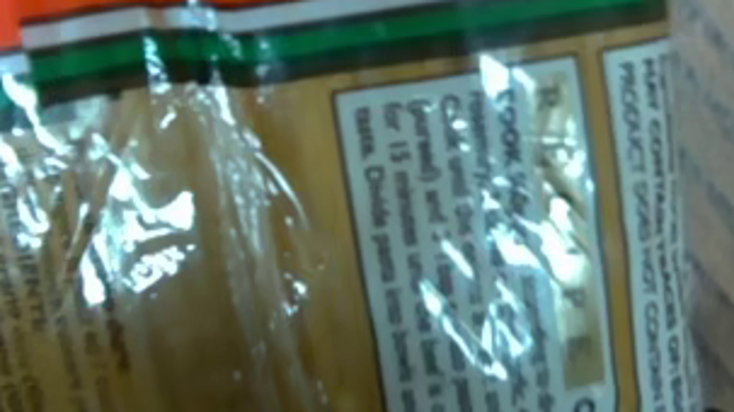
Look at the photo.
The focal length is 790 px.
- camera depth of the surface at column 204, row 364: 6.8 centimetres
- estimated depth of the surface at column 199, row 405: 6.8 centimetres
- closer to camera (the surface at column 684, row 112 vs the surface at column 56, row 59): the surface at column 56, row 59
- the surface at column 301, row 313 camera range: 6.6 centimetres
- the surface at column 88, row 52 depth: 6.3 centimetres
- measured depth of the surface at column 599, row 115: 6.4 centimetres
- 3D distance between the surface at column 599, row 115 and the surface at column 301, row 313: 2.9 centimetres
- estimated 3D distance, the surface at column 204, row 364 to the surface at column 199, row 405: 0.4 centimetres
